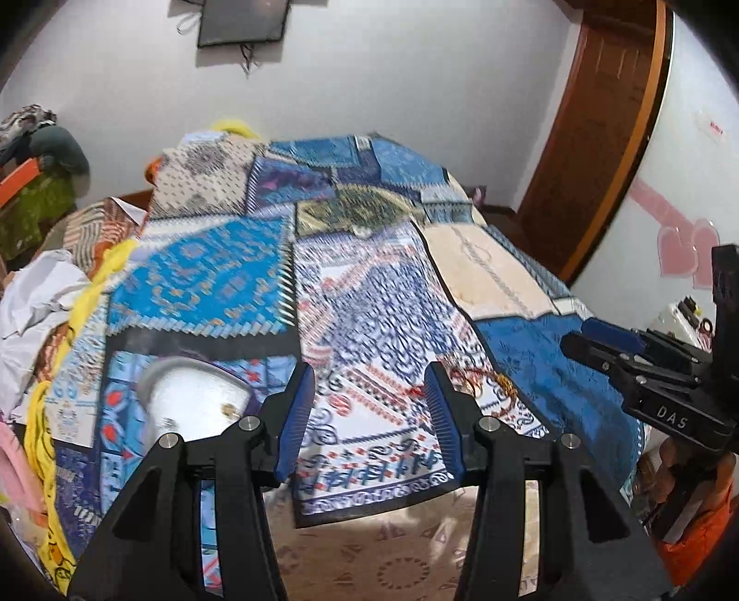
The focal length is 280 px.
The jewelry box near column 194, row 397 is at a depth of 17.4 centimeters.
Along the camera's viewing axis, the spot at column 305, row 469 is 14.2 centimeters out.
The bed near column 499, row 287 is at a depth of 34.2 centimeters.
From the lens, the spot at column 261, row 441 is about 6.9 centimeters away.
Depth-wise, the spot at column 561, row 125 exceeds the spot at column 355, row 137 by 63.8 centimeters.
As far as I can tell, the spot at column 509, row 236 is 194.7 centimeters from the camera.
The z-distance from the camera to the spot at column 398, row 109 is 131.0 centimeters.
